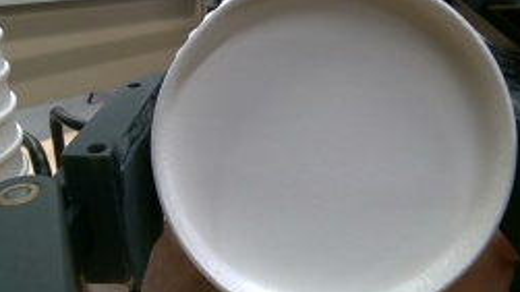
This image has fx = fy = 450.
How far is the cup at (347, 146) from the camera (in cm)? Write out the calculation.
Physical size ≈ 6.6 cm
Edge pixels: (152, 146), (516, 146)
Apparent size = 516 - 152 = 364 px
Distance from the camera = focal length × physical size / apparent size = 450 × 6.6 / 364 = 8.2 cm
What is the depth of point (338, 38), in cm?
8.7
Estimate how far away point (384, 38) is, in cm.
8.7
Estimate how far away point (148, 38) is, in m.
1.796
